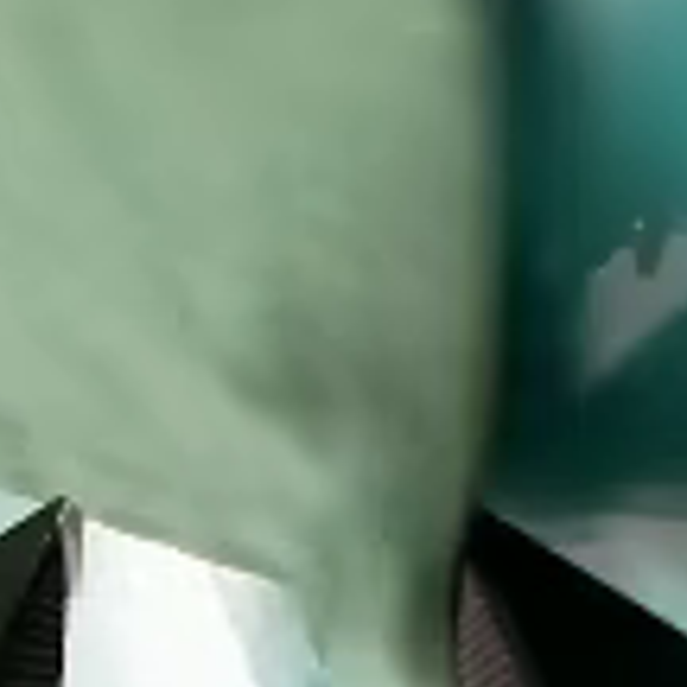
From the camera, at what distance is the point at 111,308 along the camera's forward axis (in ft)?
0.580

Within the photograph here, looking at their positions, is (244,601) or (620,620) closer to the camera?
(620,620)

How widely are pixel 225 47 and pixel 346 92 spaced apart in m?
0.014

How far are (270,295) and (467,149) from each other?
0.111 feet

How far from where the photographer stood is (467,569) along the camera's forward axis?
0.153 m

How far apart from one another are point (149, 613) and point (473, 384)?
0.079 meters

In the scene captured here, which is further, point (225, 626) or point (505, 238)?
point (225, 626)

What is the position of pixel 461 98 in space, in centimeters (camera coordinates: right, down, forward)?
(1.1, -2.2, 13.4)

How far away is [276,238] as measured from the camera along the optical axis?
6.15 inches

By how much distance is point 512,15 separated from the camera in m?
0.126

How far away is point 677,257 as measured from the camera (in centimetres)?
13.3

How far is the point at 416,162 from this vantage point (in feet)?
0.462

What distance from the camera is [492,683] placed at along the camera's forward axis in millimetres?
147

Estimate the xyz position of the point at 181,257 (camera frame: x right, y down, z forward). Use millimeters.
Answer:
(-18, -10, 165)

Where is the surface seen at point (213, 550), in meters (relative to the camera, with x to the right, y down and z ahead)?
(-0.017, 0.028, 0.194)

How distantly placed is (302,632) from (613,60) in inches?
3.86

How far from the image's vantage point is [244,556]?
7.53 inches

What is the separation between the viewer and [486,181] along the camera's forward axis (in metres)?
0.138

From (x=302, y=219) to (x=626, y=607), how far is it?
0.165 ft

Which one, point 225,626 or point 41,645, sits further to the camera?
point 225,626
